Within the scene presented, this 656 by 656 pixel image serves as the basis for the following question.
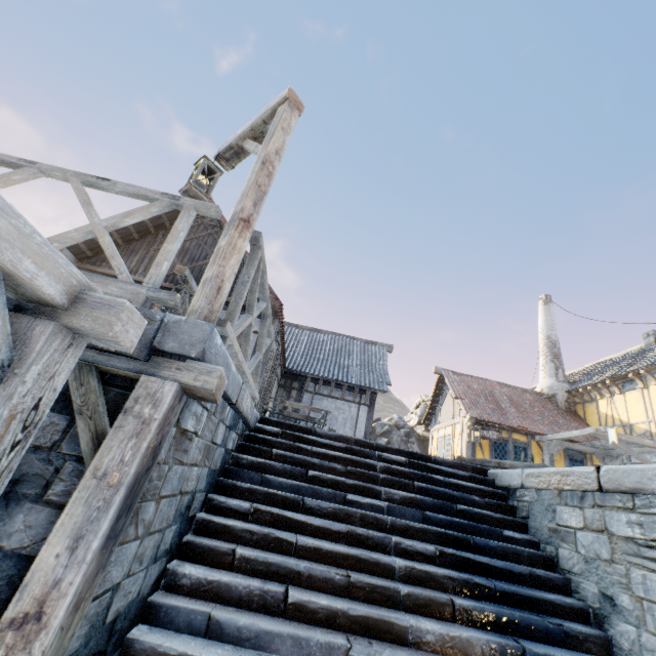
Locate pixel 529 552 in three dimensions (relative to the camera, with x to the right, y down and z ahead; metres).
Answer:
(2.62, 2.93, 4.27)

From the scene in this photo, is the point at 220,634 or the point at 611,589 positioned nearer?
the point at 220,634

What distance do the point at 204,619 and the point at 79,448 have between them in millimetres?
1864

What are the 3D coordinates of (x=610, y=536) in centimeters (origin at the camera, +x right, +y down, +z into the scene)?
(311, 230, 362)

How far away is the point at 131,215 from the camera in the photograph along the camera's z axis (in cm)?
283

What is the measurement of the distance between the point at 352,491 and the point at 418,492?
112 centimetres

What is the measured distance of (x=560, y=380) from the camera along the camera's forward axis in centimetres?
1722

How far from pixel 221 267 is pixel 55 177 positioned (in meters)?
1.85

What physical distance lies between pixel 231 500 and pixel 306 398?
386 inches

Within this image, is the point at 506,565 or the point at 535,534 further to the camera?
the point at 535,534

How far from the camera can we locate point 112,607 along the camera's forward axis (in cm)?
212

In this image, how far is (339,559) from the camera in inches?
142

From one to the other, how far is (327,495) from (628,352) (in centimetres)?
2027

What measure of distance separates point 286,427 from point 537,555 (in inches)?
160

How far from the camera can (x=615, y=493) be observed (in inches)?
144

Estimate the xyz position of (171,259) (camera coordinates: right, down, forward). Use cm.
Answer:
(-132, -57, 276)

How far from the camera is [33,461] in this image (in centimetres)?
200

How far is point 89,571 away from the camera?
1701 mm

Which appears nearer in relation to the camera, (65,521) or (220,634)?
(65,521)

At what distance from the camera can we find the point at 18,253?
1.28 metres

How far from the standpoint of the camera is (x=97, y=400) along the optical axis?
2182mm

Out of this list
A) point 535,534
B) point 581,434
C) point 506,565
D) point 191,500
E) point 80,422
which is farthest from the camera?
point 581,434

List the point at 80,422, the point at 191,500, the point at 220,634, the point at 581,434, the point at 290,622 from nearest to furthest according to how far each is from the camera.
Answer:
the point at 80,422
the point at 220,634
the point at 290,622
the point at 191,500
the point at 581,434
